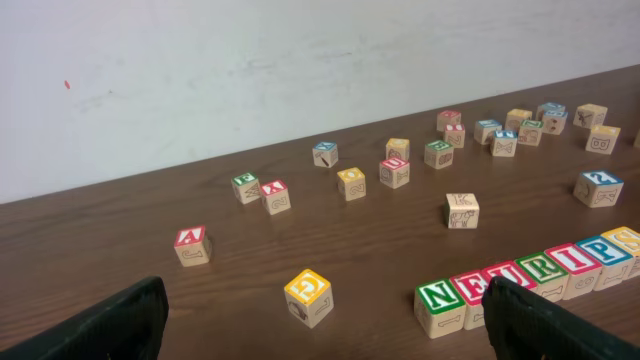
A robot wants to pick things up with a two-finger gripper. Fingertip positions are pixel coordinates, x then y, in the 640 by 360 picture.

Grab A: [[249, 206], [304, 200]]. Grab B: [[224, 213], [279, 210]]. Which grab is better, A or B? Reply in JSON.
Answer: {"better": "A", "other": "finger_hits_object"}

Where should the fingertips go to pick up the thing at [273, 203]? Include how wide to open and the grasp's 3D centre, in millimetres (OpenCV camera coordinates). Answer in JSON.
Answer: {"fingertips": [[256, 209], [294, 196]], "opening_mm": 53, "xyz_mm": [-62, 30, 434]}

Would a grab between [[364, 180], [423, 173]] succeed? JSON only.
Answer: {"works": true}

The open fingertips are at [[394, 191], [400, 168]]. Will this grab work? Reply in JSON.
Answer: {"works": true}

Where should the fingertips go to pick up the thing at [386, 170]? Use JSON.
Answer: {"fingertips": [[373, 178], [416, 177]]}

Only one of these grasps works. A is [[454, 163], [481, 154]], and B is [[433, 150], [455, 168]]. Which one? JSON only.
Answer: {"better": "B", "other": "finger_hits_object"}

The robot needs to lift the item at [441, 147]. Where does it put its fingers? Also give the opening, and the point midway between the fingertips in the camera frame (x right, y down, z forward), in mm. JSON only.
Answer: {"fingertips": [[417, 158], [458, 160]], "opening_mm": 58, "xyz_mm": [171, -31, 483]}

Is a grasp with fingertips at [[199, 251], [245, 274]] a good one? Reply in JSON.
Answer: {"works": false, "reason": "finger_hits_object"}

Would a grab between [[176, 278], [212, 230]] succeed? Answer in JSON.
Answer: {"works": true}

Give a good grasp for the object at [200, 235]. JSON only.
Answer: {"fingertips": [[174, 257], [220, 247]]}

